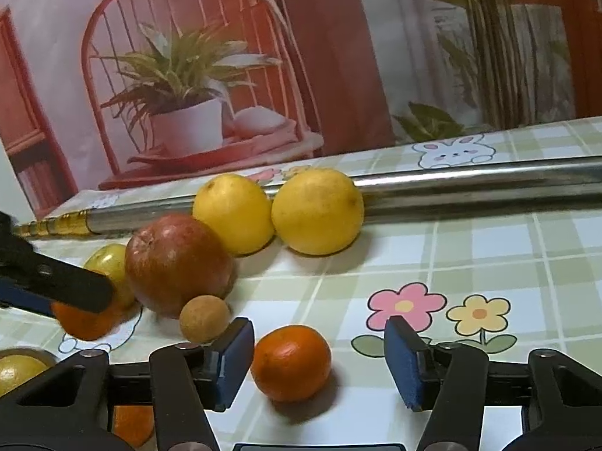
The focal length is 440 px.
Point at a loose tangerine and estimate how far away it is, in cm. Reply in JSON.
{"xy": [290, 370], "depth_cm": 17.4}
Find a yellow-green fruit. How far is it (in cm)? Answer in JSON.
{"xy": [10, 377], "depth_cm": 17.1}
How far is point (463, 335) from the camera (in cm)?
19.2
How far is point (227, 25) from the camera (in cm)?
61.4
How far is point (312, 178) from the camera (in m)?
0.272
